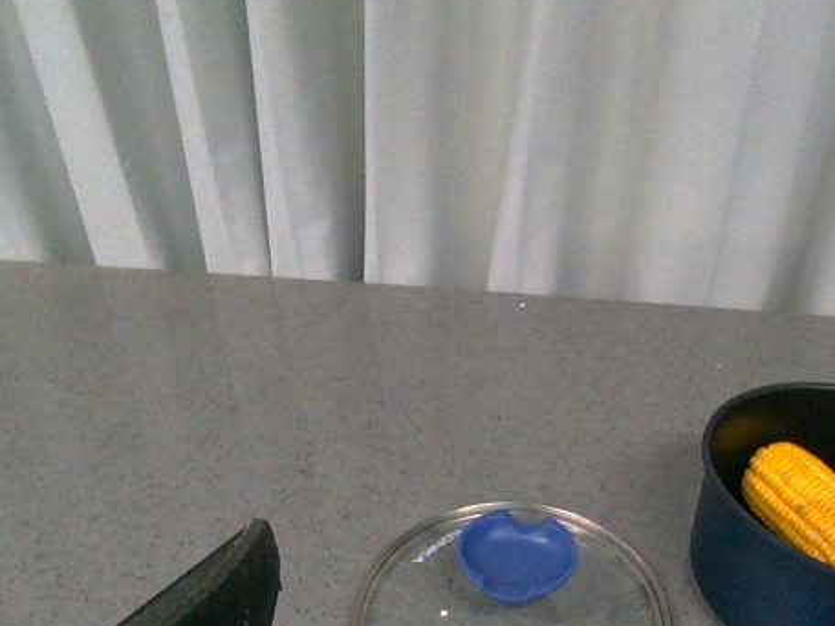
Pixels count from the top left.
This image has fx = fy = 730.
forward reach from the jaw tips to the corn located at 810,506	0.232 meters
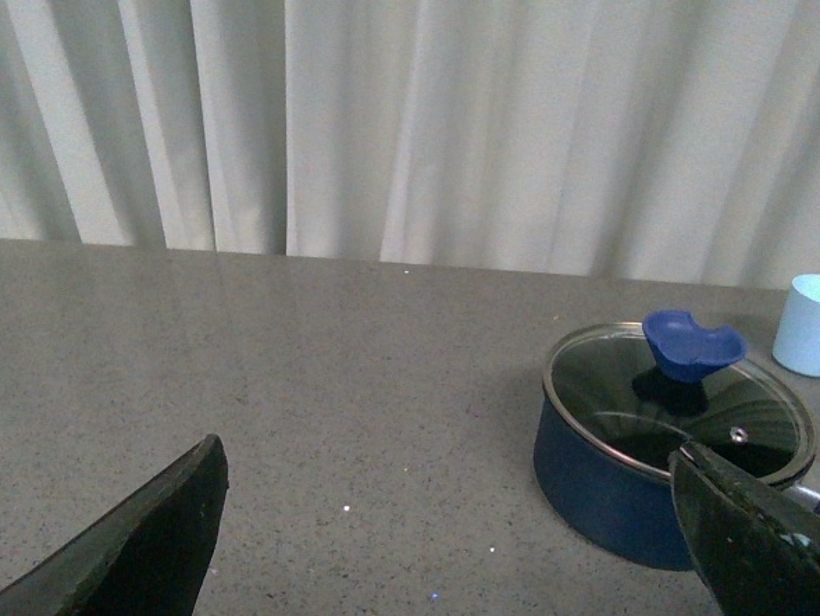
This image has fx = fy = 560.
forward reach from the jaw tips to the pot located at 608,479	0.170 meters
